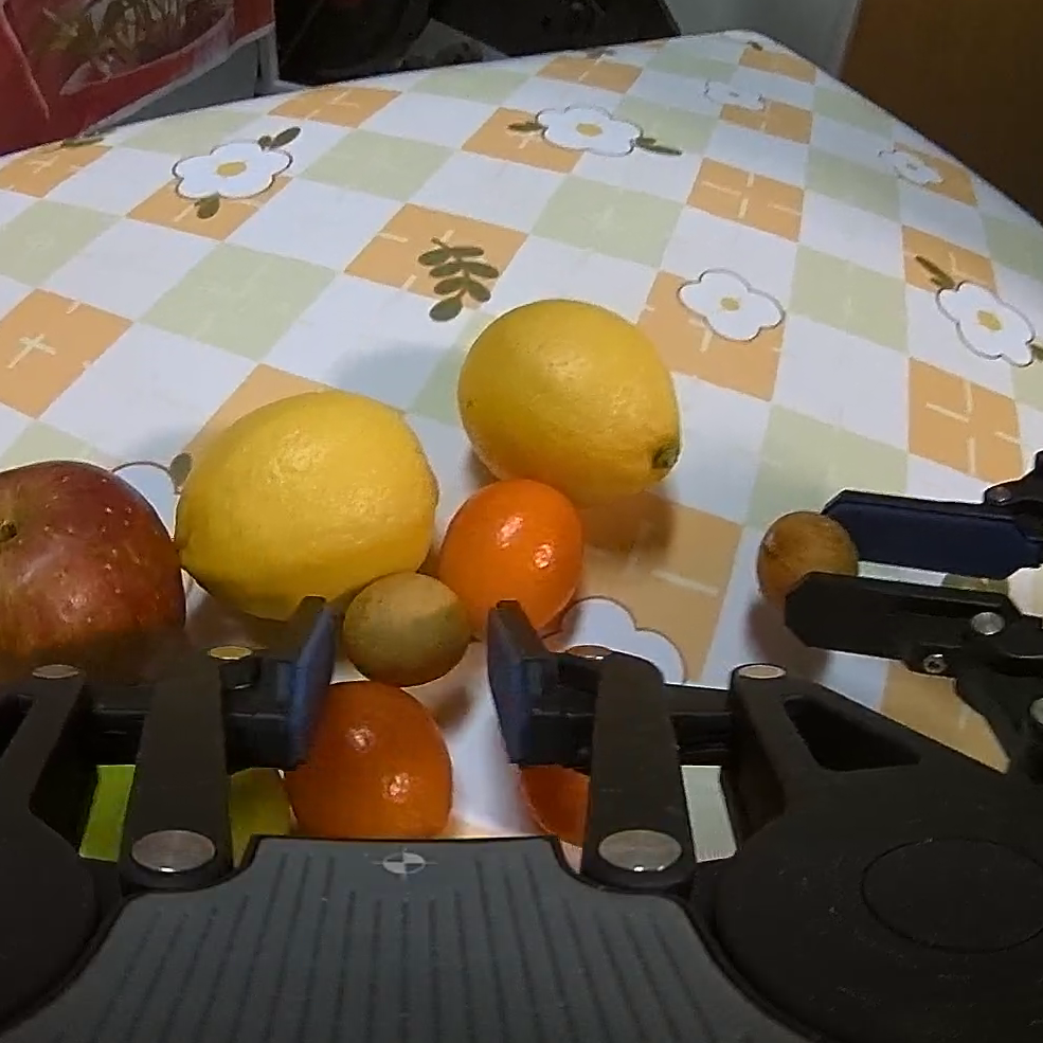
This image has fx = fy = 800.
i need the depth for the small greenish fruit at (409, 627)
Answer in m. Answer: 0.164
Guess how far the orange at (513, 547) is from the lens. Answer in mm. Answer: 186
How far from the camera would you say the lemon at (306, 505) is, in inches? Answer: 6.9
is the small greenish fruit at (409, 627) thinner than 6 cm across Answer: Yes
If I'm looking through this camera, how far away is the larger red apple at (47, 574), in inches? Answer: 6.0
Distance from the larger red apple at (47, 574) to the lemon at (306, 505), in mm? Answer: 59
